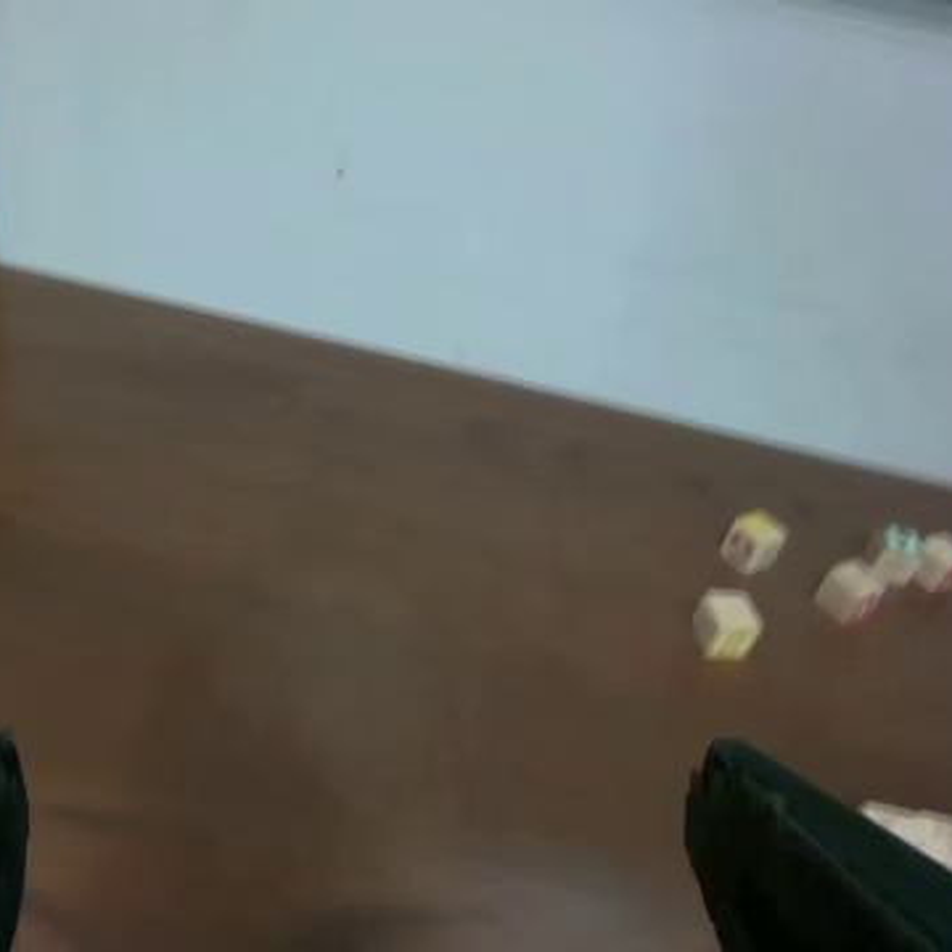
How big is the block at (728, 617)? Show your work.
True size ≈ 4.6 cm
Endpoints: (728, 591), (728, 659)
Size in the image = 659 - 591 = 68 px
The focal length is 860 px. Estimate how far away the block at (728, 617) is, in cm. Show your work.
Depth = focal length * true size / size in the image = 860 * 4.6 / 68 = 58.2 cm
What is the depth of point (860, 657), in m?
0.597
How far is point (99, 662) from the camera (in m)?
0.507
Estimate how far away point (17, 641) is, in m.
0.511
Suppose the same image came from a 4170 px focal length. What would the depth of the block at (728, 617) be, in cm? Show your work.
Depth = focal length * true size / size in the image = 4170 * 4.6 / 68 = 282.1 cm
